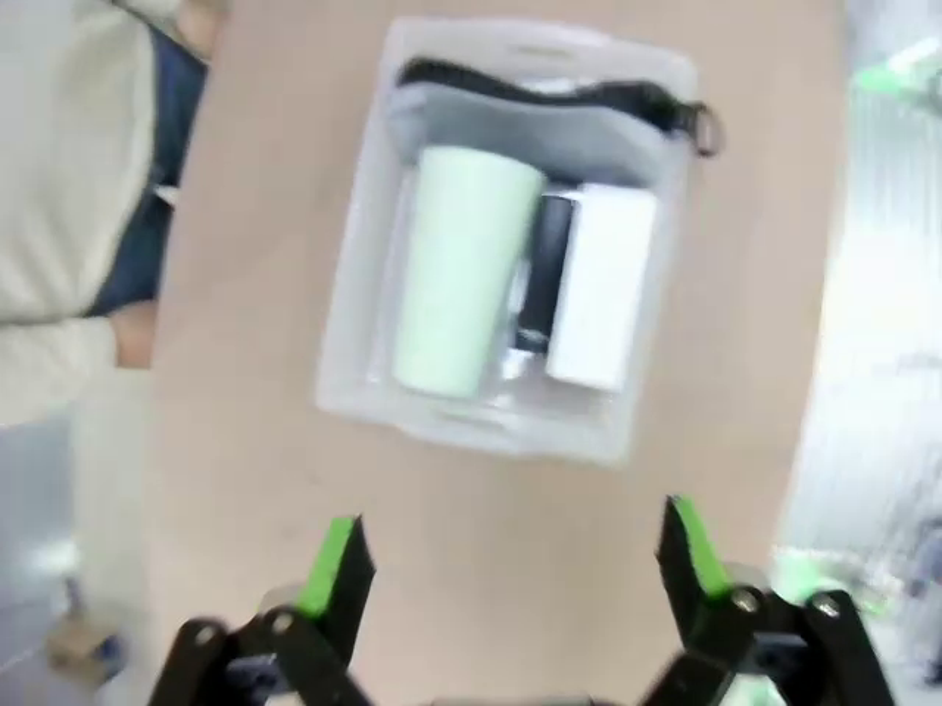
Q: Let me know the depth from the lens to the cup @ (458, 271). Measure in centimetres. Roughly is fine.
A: 35 centimetres
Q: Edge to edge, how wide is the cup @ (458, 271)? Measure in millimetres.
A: 72 millimetres
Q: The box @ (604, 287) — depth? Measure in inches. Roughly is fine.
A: 13 inches
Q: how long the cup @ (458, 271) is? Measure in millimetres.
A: 169 millimetres
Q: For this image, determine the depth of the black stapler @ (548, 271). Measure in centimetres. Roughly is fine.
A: 35 centimetres
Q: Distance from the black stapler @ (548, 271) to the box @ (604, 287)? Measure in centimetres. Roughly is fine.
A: 4 centimetres
